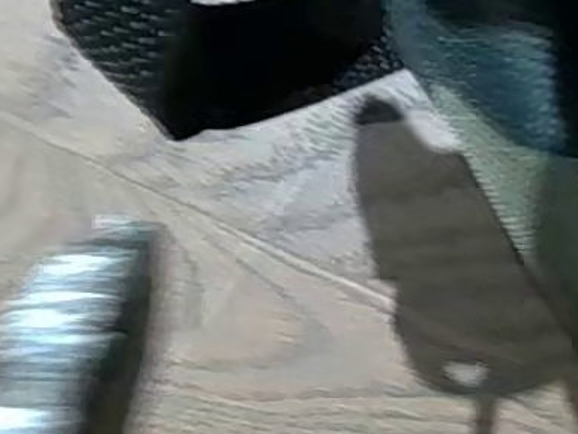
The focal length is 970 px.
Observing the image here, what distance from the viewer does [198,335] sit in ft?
0.910

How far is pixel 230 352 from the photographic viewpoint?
0.275 m

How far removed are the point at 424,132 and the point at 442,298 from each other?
1.70 inches

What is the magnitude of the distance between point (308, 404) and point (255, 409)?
1.6cm

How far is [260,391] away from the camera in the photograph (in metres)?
0.276

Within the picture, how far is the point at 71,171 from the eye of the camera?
0.274m

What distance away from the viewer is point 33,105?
0.272 meters

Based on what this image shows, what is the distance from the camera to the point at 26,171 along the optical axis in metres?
0.279

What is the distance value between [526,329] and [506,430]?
1.21 inches

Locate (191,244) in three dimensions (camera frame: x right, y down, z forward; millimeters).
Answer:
(-26, 8, 269)

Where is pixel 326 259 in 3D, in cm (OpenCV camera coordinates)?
(1.0, 1.1, 25.7)

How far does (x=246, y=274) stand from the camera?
0.872 ft

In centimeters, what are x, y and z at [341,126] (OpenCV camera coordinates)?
(1.4, -2.2, 24.5)

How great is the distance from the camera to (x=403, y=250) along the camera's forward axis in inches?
9.77

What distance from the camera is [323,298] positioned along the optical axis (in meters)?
0.260
